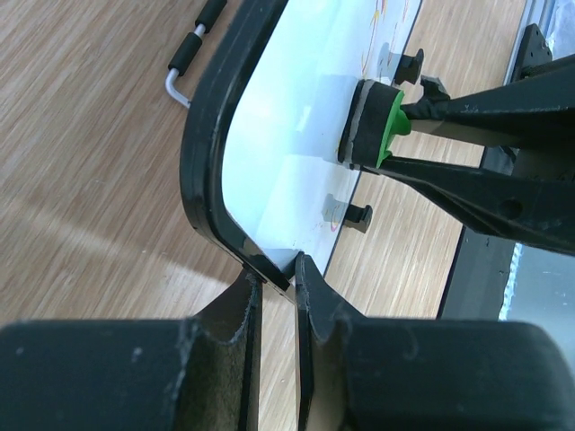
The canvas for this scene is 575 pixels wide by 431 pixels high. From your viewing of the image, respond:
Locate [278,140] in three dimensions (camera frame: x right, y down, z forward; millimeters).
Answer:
(-2, -19, 88)

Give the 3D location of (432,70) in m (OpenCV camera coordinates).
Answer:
(0.150, -0.153, 0.363)

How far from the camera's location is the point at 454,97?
38.4cm

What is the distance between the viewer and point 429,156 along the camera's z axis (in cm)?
35.6

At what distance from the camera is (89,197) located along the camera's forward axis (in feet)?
0.61

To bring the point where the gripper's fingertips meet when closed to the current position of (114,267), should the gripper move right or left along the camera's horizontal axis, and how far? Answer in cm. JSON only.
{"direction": "left", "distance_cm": 9.2}

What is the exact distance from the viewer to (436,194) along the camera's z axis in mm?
193

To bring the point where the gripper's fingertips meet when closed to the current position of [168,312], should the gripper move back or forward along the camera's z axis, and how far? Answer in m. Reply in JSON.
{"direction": "forward", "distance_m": 0.059}

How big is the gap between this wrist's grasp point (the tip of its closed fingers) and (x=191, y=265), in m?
0.09

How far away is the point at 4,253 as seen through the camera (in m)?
0.17

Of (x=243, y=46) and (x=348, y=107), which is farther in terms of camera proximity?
(x=348, y=107)

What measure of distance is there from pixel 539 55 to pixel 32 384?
2.097 feet

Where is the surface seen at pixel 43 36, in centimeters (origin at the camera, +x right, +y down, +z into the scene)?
(-12.4, -9.2, 17.7)

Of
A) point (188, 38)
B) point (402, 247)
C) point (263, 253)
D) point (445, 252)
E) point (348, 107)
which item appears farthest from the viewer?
point (445, 252)

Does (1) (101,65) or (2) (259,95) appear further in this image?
(1) (101,65)

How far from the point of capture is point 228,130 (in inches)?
2.44

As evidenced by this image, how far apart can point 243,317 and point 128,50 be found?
186mm

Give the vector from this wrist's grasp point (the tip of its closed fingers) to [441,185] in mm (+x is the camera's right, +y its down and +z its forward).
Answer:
(74, -33, 12)

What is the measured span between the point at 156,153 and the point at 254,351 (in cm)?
15.6

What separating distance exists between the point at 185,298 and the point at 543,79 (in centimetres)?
20.8

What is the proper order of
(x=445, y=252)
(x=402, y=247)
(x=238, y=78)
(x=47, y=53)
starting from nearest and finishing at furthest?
(x=238, y=78)
(x=47, y=53)
(x=402, y=247)
(x=445, y=252)

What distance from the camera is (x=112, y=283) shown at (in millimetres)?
192

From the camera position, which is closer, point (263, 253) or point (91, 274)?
point (263, 253)

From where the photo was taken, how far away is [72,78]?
0.602 feet

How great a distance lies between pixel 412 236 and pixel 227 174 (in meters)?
0.30

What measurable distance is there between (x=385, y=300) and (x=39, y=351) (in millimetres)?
310

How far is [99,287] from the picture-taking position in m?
0.19
